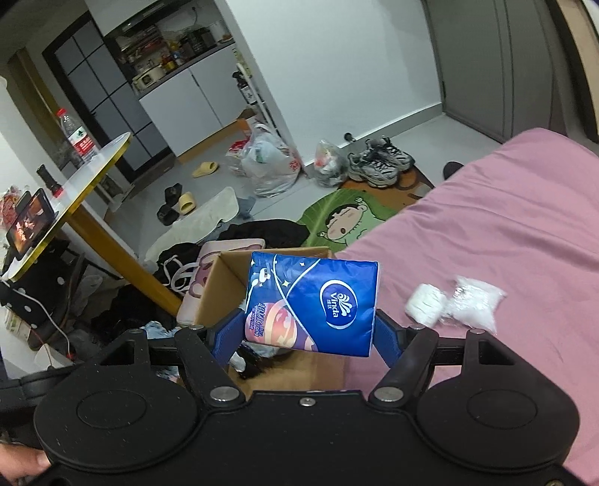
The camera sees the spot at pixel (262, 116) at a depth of 54 inches.
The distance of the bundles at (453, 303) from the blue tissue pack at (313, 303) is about 9 inches.
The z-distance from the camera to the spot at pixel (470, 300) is 11 inches.
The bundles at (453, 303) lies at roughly 11 inches from the camera.
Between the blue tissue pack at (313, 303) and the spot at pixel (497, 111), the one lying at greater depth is the spot at pixel (497, 111).
